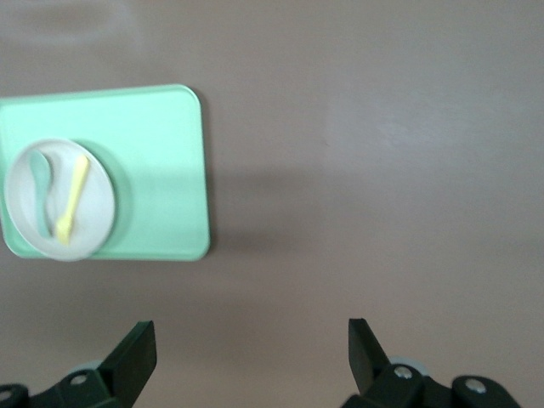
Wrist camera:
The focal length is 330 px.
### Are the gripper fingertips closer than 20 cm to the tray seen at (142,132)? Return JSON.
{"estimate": false}

